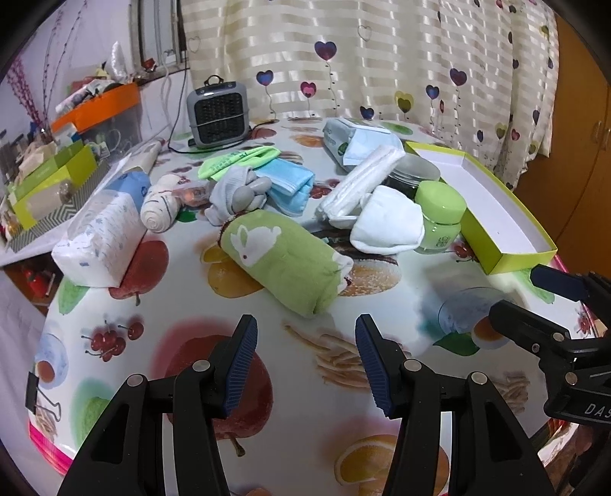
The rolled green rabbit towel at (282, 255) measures 5.8 cm across.
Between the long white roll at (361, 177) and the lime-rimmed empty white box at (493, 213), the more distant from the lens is the lime-rimmed empty white box.
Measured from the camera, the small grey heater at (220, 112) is 36.4 cm away.
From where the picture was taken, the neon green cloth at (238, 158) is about 22.7 cm away.
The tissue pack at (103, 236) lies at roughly 16.4 cm from the camera.
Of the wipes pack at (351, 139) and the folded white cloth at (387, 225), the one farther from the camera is the wipes pack.
